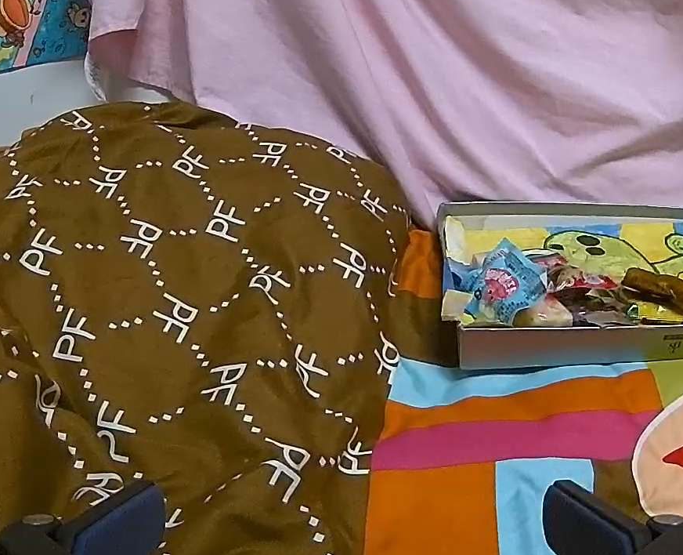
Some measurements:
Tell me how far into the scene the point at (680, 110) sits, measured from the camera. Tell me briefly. Roughly 568 mm from the viewpoint.
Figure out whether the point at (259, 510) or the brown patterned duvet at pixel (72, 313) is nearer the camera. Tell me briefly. The point at (259, 510) is in front.
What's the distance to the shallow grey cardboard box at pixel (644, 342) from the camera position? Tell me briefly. Its depth is about 382 mm.
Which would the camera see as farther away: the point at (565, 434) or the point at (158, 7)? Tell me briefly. The point at (158, 7) is further away.
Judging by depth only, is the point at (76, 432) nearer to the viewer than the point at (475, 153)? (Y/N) Y
